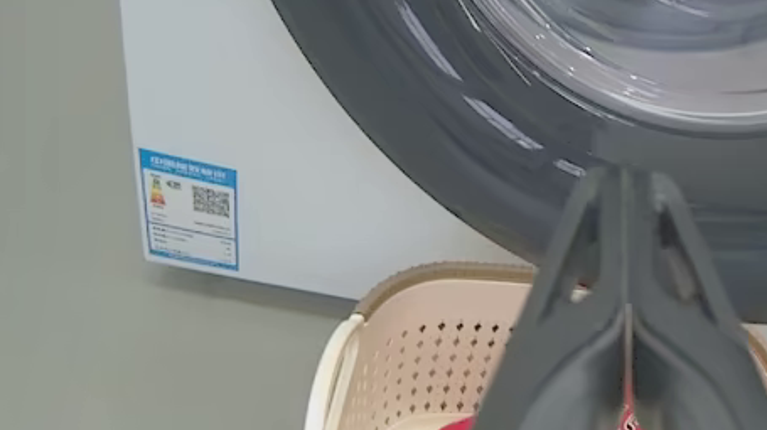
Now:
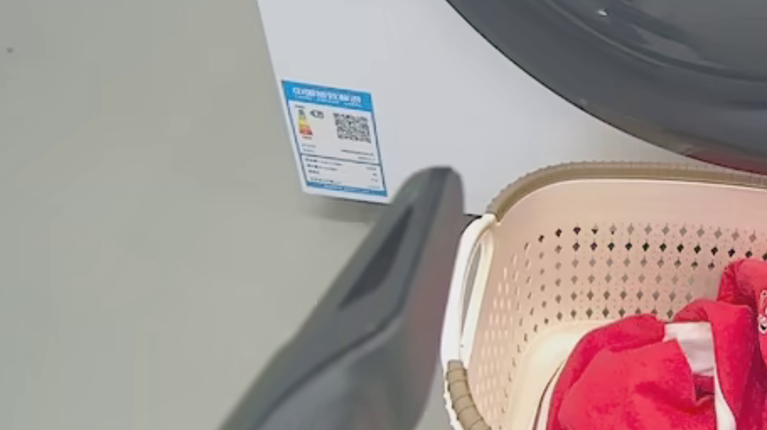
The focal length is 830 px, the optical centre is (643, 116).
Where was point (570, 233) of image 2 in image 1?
[434, 329]
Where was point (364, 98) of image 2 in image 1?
[229, 174]
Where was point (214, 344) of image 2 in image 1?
[29, 425]
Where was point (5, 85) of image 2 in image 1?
out of view
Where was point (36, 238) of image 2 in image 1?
out of view
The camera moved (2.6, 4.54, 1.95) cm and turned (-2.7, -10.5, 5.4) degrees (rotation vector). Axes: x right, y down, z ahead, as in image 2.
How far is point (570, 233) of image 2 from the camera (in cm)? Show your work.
In image 1: (434, 329)
Lens distortion: small
With the camera's turn undone = (434, 329) rotated by (2.7, 10.5, -5.4) degrees = (610, 294)
Shift in y = 294 − 233 = 61 px
Pixels from centre = 294 − 116 = 178 px
Depth = (focal length × move down − pixels from centre × move ahead) ÷ shift = (830 × 4.54 − 178 × 1.95) ÷ 61 = (3768.2 − 347.1) ÷ 61 = 3421.1 ÷ 61 = 56.1 cm
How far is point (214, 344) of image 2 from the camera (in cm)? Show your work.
In image 1: (29, 425)
Lens distortion: too large to triangulate
Estimated depth ≈ 58.7 cm
